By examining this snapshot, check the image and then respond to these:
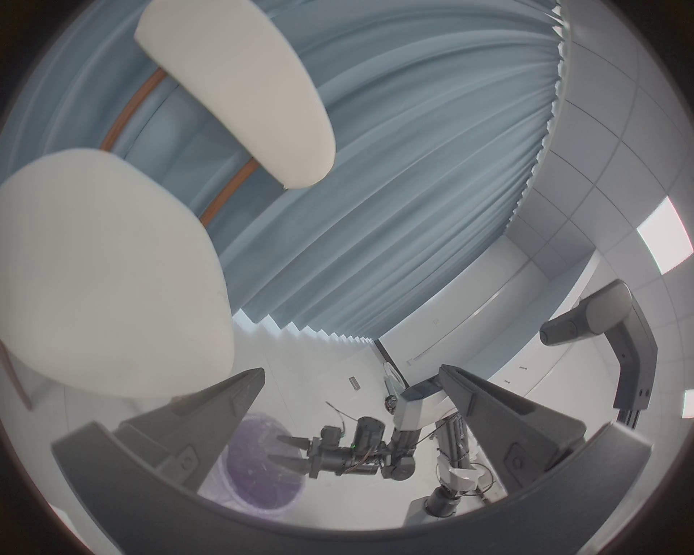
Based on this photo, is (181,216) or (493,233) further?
(493,233)

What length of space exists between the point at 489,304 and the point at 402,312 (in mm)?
1378

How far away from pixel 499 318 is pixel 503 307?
17.5 centimetres

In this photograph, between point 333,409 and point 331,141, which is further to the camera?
point 333,409

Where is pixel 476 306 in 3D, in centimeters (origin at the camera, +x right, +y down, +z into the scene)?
(193.5, 41.5, 247.5)

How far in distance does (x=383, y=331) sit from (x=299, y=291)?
2.061m

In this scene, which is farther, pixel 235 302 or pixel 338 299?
pixel 338 299

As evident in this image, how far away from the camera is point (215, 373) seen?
7.08 inches

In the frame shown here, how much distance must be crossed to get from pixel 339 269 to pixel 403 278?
71.5cm

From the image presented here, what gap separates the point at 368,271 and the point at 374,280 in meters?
0.105

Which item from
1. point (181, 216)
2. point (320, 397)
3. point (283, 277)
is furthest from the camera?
point (320, 397)

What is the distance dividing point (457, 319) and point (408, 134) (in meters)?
2.698

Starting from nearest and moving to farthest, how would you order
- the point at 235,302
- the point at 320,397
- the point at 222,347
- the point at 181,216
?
the point at 222,347, the point at 181,216, the point at 235,302, the point at 320,397

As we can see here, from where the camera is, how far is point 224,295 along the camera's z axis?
26.8 cm

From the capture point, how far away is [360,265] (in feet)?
3.236

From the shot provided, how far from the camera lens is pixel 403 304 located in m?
2.098

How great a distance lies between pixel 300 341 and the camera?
1.202m

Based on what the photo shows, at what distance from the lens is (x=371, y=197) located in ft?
2.473

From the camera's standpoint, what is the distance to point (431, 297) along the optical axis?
2.782 meters

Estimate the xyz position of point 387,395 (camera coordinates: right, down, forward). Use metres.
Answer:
(0.420, 1.257, 1.797)

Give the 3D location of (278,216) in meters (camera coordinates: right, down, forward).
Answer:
(-0.249, -0.221, 0.624)

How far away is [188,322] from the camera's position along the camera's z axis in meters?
0.181

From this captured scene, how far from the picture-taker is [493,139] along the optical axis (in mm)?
680
